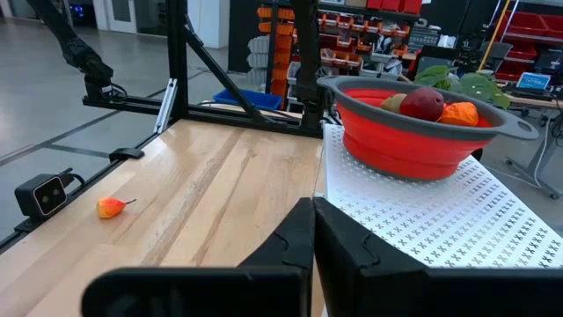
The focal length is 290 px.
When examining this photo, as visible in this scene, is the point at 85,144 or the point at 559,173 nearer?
the point at 85,144

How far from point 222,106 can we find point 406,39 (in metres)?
2.04

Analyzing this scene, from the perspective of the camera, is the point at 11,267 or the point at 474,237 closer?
the point at 474,237

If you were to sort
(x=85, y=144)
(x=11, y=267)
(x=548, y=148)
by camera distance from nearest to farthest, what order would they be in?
(x=11, y=267) < (x=85, y=144) < (x=548, y=148)

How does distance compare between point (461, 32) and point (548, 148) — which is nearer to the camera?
point (548, 148)

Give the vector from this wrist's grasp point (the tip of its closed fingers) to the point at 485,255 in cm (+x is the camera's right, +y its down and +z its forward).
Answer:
(14.9, 5.6, 11.3)

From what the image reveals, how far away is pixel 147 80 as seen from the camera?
12.167 feet

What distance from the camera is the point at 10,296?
291 mm

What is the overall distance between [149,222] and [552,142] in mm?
3498

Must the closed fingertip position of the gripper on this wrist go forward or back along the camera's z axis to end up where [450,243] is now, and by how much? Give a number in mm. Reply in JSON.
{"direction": "forward", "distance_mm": 121}

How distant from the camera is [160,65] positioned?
14.594 ft

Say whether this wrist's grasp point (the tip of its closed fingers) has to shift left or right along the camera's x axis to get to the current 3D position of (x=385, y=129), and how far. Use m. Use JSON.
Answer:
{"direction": "right", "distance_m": 0.089}

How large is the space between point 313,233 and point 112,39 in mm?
6621

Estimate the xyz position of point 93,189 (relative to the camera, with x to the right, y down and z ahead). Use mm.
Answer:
(-311, 47, 461)

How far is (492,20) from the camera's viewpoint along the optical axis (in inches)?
165.70

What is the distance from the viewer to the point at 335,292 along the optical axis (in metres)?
0.07

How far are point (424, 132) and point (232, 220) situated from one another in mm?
295

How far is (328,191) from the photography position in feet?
0.93

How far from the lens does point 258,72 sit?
3.03 metres

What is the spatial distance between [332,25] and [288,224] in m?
2.57

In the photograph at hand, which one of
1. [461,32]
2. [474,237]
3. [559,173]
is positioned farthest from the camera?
[461,32]

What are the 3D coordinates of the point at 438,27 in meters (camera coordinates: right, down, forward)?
(2.541, -2.185, 4.595)

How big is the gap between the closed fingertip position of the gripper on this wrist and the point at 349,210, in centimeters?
15.9

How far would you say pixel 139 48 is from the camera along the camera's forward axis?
16.990ft

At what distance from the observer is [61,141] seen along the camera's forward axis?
7.735ft

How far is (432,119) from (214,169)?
395 mm

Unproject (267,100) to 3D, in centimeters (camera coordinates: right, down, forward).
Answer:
(-14.5, -56.6, 266.2)
